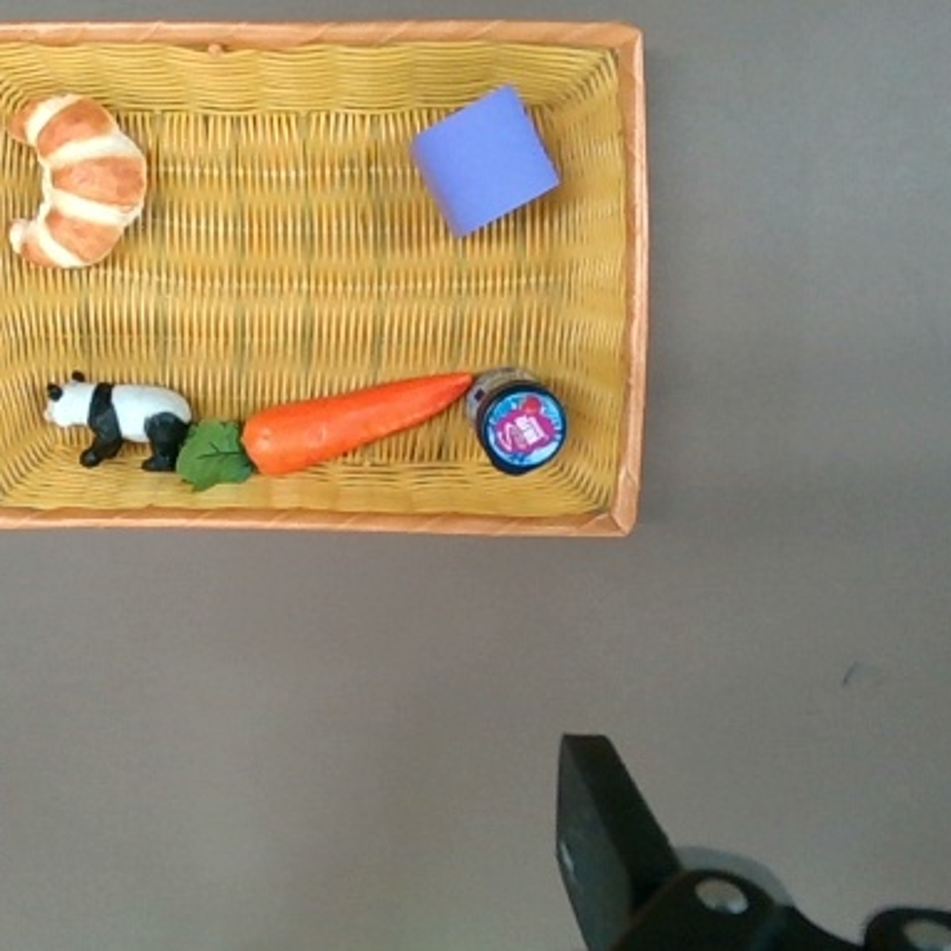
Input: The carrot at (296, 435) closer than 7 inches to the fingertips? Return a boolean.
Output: False
